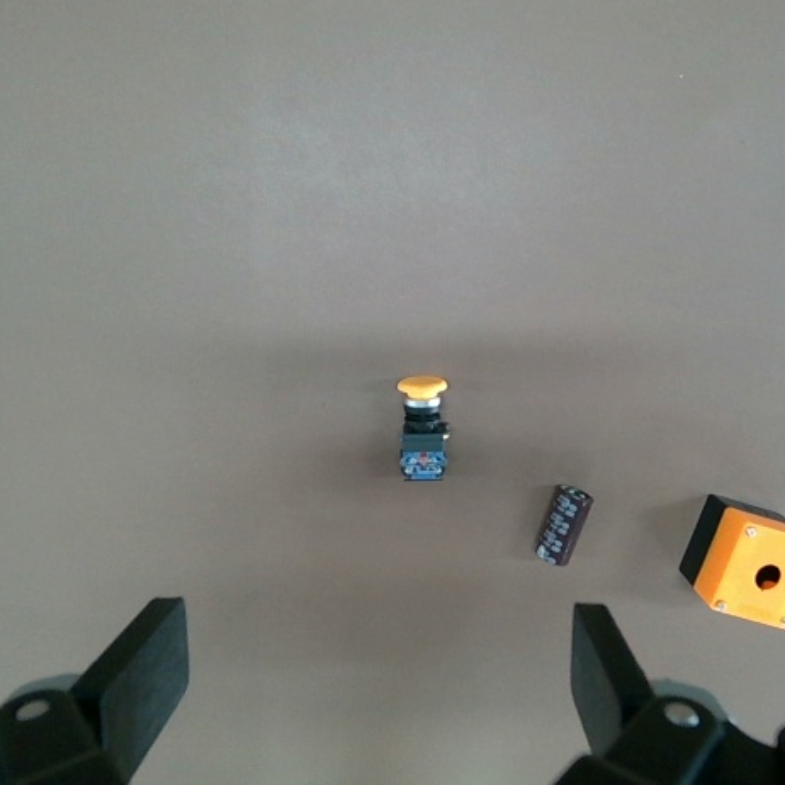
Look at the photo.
Query: I need the approach-axis distance from the fingertips to the orange square box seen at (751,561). (Unit: mm) Answer in JSON.
Result: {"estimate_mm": 335}
Query: Should the end effector go left or right so it's aligned with the orange square box? Answer in JSON.
Result: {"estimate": "right"}
